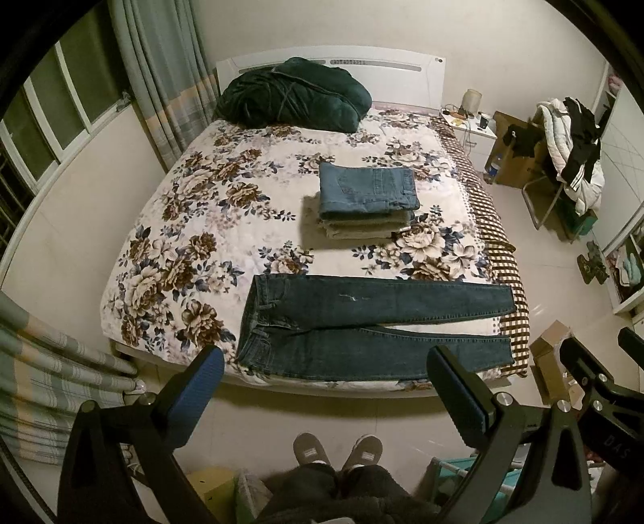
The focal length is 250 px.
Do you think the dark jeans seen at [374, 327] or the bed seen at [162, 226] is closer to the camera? The dark jeans
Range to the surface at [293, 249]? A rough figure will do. Roughly 83 cm
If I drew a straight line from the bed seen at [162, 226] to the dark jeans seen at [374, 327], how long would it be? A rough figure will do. Roughly 98 cm
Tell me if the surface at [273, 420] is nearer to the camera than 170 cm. Yes
